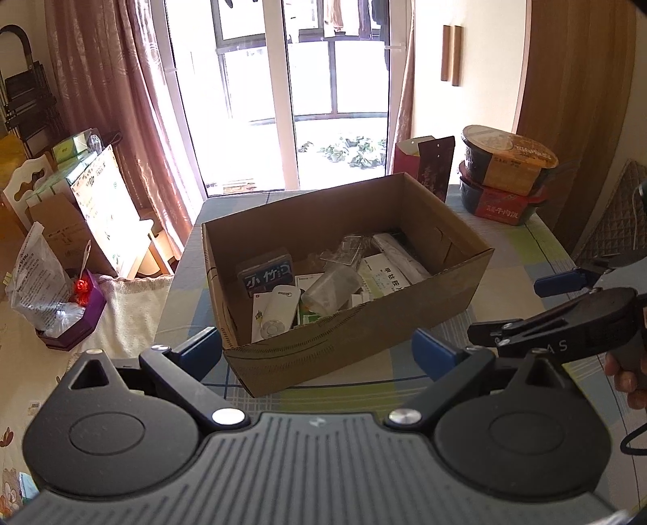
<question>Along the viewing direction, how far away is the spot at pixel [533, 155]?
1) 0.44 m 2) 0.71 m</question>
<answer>1) 0.44 m</answer>
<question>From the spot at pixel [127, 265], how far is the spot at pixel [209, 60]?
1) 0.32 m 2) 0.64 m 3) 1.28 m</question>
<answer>3) 1.28 m</answer>
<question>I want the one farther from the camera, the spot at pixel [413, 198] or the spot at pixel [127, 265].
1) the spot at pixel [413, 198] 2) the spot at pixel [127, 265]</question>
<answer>2) the spot at pixel [127, 265]</answer>
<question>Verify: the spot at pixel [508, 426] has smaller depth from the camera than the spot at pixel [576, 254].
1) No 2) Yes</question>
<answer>2) Yes</answer>
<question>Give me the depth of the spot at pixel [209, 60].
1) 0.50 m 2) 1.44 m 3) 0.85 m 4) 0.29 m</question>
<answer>2) 1.44 m</answer>
